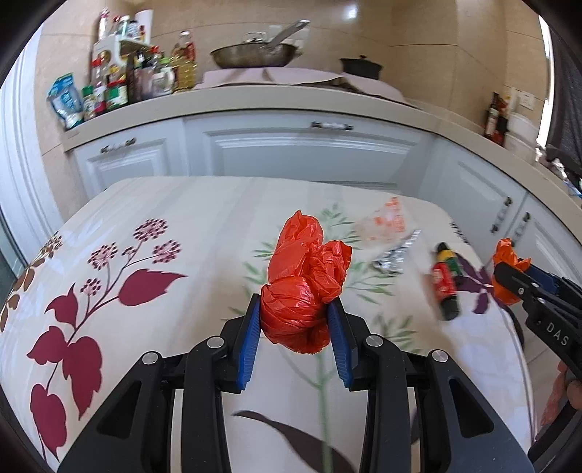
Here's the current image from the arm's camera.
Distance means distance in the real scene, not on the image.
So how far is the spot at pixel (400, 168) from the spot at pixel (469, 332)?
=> ~65.1 cm
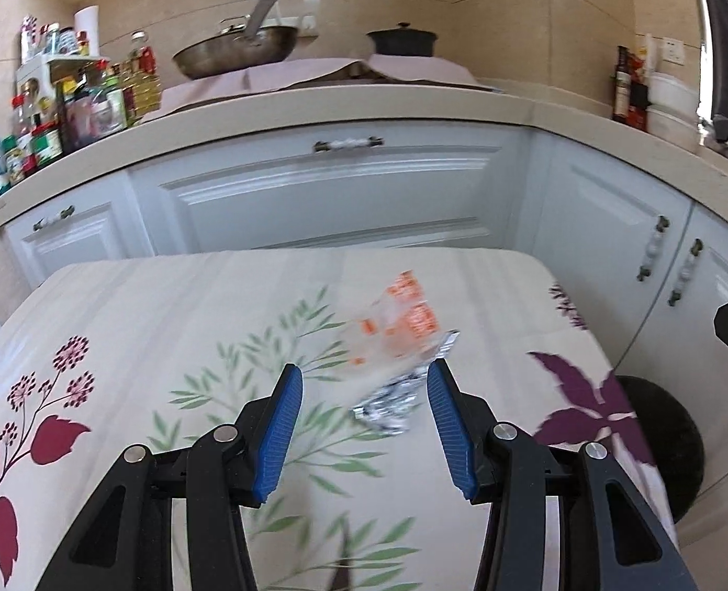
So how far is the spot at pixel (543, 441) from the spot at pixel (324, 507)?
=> ~13.7 cm
